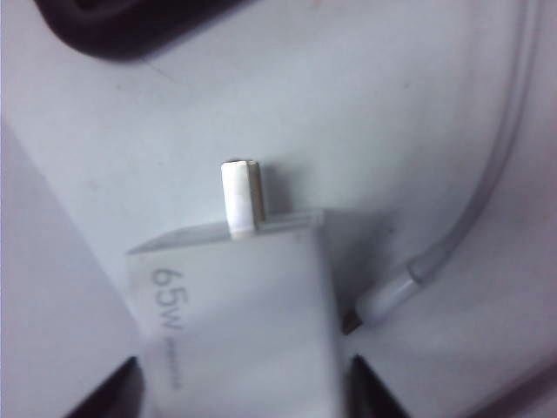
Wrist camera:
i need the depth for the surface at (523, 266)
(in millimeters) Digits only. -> 111
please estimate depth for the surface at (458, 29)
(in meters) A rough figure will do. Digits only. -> 0.11
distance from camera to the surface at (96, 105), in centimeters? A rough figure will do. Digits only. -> 11
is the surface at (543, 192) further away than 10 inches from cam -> Nope
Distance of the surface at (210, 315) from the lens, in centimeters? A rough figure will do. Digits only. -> 7
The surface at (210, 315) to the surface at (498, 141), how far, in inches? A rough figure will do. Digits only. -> 3
